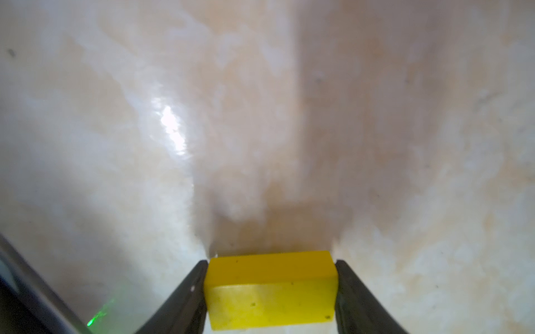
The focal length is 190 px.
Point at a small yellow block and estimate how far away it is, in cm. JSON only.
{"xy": [272, 289], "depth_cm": 8.2}
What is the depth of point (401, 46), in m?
0.078
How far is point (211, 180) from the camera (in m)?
0.088
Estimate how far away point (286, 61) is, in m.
0.075
